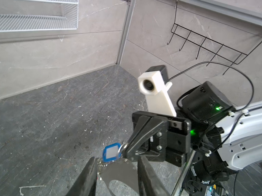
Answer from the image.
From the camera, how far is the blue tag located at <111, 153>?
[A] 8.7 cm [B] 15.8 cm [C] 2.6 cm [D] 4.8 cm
B
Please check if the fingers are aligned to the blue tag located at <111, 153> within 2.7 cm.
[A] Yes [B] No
B
